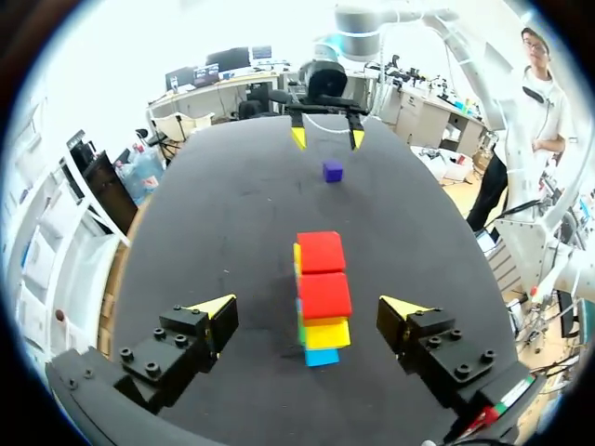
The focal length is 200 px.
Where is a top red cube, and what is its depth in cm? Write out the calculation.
Location: (321, 248)
Opposite edges: (301, 253), (342, 251)
Apparent span = sqrt((342 - 301)^2 + (253 - 251)^2) = 41 px
True span: about 2.9 cm
Depth = focal length * true span / apparent span = 200 * 2.9 / 41 = 14.1 cm
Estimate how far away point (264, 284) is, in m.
0.242
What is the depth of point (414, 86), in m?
1.454
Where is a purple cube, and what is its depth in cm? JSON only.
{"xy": [331, 167], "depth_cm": 34.9}
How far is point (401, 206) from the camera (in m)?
0.336
